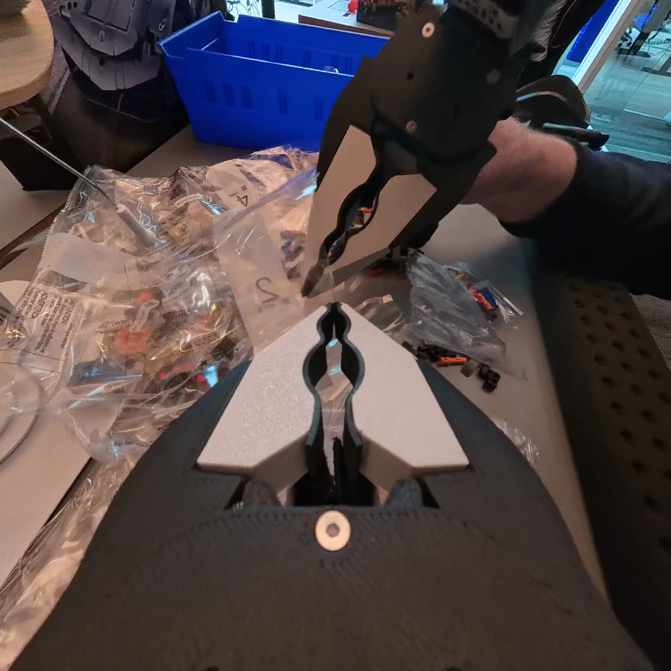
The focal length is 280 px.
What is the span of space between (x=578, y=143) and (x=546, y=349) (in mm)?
173

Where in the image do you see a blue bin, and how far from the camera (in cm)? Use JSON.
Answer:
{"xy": [261, 83], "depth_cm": 34.3}

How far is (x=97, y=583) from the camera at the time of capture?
4.6 cm

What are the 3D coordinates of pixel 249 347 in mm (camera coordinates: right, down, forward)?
(-65, 9, 213)

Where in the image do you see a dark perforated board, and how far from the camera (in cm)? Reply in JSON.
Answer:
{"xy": [617, 399], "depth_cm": 21.8}

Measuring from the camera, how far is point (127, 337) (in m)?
0.207

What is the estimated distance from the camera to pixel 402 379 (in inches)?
3.43

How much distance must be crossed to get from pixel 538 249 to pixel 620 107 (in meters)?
4.522

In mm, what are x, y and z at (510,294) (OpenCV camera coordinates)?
(187, -44, 302)

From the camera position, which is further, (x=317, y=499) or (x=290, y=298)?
(x=290, y=298)

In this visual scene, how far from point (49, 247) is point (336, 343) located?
0.241 metres

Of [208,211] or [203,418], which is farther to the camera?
[208,211]

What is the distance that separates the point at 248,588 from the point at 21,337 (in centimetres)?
24.6

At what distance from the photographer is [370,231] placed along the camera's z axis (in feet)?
0.558

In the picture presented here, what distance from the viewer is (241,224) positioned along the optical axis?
23.1cm

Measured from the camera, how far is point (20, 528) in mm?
154

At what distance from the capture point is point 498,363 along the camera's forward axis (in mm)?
251

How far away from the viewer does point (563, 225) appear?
265 millimetres

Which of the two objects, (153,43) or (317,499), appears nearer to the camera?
(317,499)
